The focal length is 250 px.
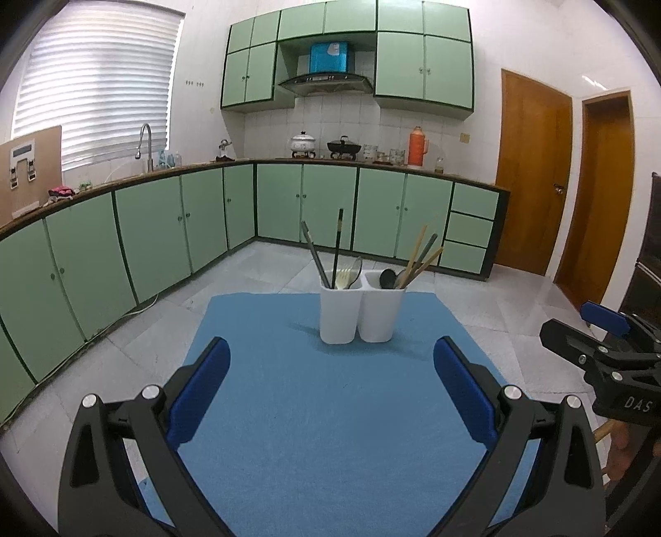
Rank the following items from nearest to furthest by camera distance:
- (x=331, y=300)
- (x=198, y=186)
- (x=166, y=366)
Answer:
(x=331, y=300) < (x=166, y=366) < (x=198, y=186)

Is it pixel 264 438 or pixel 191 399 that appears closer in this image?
pixel 191 399

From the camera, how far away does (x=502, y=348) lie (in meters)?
1.15

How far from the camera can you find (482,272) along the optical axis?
1847 mm

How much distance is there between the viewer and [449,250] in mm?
1874

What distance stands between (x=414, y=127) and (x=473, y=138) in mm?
587

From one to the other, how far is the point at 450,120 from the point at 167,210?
2427 millimetres

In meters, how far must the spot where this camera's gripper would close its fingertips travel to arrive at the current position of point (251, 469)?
0.26

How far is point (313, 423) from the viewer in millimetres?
311

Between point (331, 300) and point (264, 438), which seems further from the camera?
point (331, 300)

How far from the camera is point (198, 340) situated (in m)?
0.44

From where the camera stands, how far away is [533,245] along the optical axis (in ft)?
6.76

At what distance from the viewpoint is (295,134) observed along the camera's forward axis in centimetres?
240.5

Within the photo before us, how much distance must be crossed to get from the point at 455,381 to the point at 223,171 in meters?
2.03

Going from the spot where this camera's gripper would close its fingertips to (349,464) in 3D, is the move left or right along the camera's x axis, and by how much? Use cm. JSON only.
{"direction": "right", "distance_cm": 2.2}

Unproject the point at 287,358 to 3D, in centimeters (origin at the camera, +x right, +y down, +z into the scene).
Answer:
(-7.8, 15.5, 42.6)

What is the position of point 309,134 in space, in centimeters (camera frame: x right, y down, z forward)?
(-23.8, -142.0, 235.8)

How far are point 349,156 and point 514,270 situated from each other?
6.658 feet

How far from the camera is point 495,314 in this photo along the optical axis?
1460mm

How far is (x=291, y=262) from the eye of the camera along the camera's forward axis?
200.2 cm

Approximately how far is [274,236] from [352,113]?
1442mm

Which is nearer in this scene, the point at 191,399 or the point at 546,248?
the point at 191,399

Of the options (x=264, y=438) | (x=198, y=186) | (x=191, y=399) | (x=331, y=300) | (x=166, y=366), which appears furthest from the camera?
(x=198, y=186)

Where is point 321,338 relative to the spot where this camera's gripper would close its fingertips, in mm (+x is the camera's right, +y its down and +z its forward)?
(-20, 94, 345)

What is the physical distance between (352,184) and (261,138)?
140.9 cm

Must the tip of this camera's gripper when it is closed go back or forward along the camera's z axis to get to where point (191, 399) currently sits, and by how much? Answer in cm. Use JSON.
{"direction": "back", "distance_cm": 5.3}

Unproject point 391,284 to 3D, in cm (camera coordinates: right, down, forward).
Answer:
(11.2, 2.6, 47.0)
